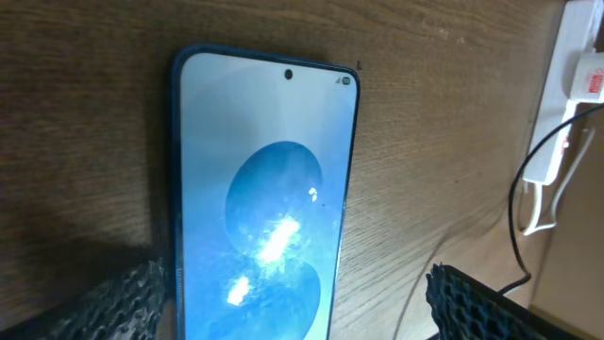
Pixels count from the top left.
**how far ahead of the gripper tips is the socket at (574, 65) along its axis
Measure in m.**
About 0.28 metres along the axis.

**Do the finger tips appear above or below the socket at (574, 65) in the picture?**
In the picture, the finger tips are below the socket at (574, 65).

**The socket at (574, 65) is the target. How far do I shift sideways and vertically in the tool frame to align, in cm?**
It's 29 centimetres right and 3 centimetres up.

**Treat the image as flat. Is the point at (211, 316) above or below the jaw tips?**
In the image, the point at (211, 316) is below the jaw tips.

